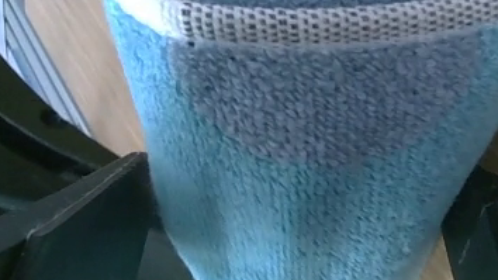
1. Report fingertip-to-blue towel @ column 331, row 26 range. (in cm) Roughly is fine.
approx 8 centimeters
